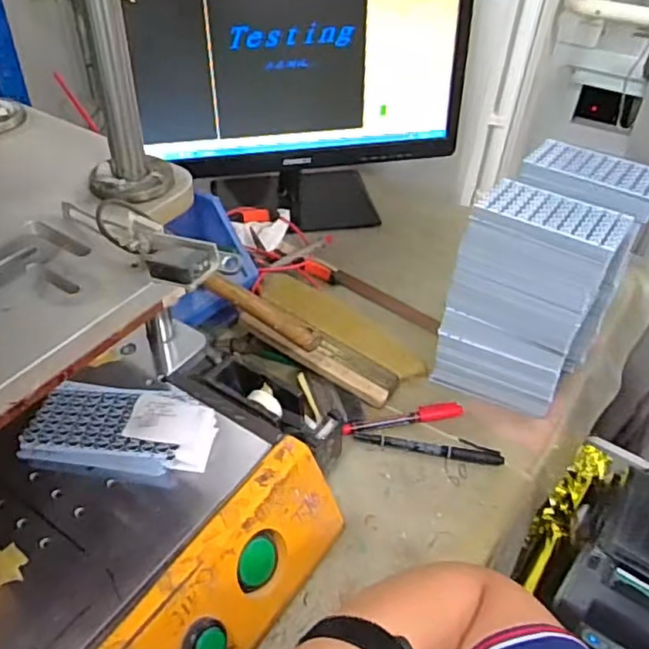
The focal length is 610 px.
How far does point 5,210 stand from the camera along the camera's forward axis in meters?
0.43

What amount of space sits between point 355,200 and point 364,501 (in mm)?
507

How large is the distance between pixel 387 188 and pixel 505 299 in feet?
1.59

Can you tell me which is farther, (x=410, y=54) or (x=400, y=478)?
(x=410, y=54)

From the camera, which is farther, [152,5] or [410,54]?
[152,5]

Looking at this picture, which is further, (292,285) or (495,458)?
(292,285)

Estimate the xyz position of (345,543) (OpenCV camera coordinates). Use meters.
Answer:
(0.017, 0.185, 0.508)

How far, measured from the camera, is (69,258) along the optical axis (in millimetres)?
390

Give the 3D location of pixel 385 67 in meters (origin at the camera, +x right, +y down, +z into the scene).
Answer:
(0.075, -0.322, 0.797)

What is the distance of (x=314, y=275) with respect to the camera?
77.5cm

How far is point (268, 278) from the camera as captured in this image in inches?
27.67

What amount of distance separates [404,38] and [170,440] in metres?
0.59

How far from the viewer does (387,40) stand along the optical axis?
2.557ft

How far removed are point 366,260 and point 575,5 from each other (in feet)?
1.63

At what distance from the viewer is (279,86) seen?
2.717 ft

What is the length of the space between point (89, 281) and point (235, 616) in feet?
0.82

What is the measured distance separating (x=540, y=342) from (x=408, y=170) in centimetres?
49.9

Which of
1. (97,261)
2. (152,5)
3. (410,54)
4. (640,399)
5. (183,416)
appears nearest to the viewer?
(97,261)

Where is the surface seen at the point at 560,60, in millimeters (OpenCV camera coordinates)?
(442, -494, 1209)

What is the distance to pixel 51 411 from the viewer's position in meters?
0.47

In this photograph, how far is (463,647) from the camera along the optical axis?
354 mm

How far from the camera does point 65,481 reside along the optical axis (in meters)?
0.45

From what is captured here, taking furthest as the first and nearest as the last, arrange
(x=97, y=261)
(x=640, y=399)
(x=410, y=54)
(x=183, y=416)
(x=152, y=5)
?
(x=640, y=399) > (x=152, y=5) > (x=410, y=54) > (x=183, y=416) > (x=97, y=261)
